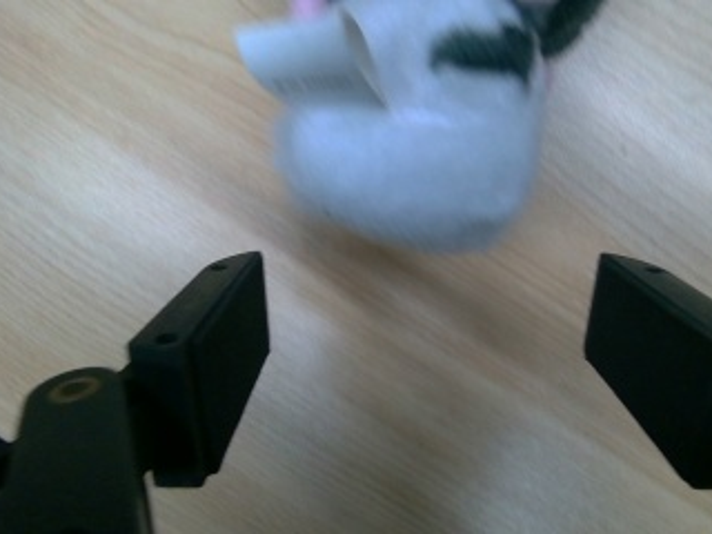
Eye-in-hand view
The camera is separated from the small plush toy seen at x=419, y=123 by 81 mm.
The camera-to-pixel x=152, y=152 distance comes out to 134 mm.
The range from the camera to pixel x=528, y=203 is 123 mm.
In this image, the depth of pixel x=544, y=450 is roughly 128 mm.
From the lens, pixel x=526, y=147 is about 83 mm away.
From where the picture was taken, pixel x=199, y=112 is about 131 mm away.
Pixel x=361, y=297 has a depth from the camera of 130 mm.
